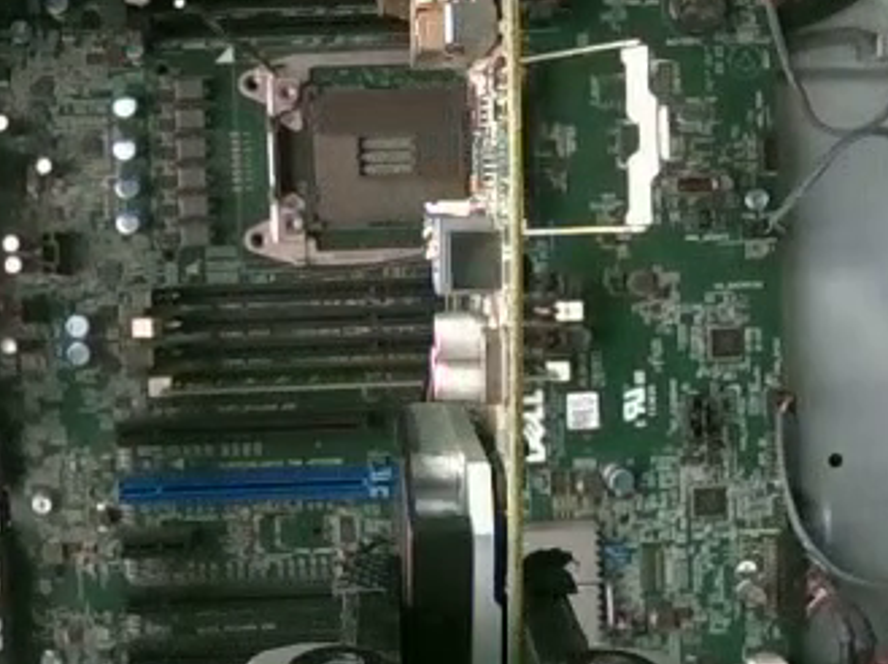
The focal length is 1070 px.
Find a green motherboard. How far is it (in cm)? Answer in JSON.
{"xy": [217, 147], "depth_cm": 38.3}
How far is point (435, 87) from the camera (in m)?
0.383
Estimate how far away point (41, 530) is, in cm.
38.8
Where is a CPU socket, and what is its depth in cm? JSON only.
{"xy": [365, 133], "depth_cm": 38.3}
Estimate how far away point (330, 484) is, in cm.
38.3
